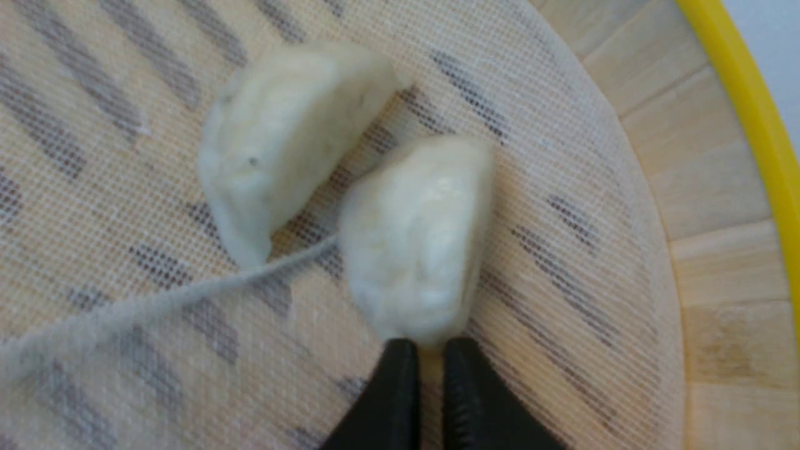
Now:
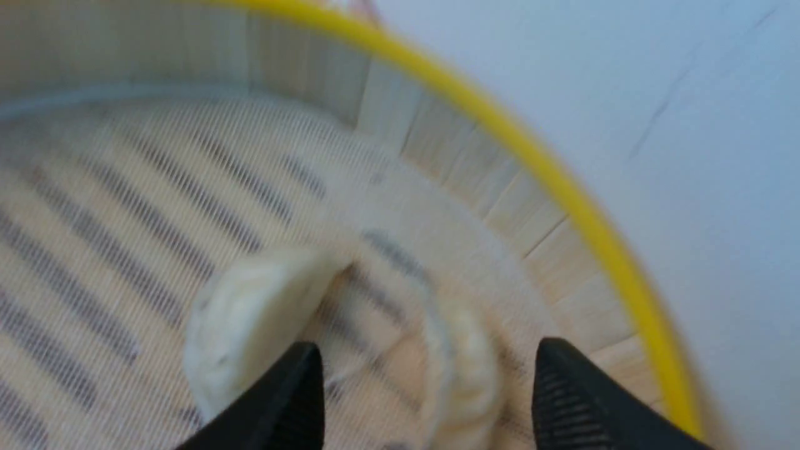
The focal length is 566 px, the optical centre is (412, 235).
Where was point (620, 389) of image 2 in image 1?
on the gripper
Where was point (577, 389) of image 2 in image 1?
on the gripper
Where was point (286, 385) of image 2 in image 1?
on the gripper
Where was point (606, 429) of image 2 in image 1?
on the gripper
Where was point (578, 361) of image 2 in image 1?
on the gripper
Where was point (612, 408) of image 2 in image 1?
on the gripper
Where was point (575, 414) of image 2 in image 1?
on the gripper
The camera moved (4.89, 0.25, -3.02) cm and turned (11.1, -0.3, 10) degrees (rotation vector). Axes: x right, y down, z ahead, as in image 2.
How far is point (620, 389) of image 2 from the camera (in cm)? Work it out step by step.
In image 1: it moves with the camera, so can't triangulate
Depth by eye ≈ 9.2 cm
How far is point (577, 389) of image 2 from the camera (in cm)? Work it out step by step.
In image 1: it moves with the camera, so can't triangulate
Depth by eye ≈ 9.3 cm
